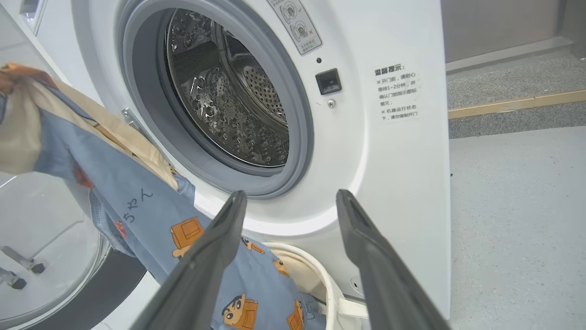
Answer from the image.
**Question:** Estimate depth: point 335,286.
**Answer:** Around 13.6 inches.

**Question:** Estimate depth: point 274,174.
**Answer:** Around 16.0 inches.

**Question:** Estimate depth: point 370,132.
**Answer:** Around 8.8 inches.

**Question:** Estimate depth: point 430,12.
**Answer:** Around 5.9 inches.

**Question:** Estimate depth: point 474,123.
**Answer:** Around 29.6 inches.

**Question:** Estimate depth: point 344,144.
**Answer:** Around 10.5 inches.

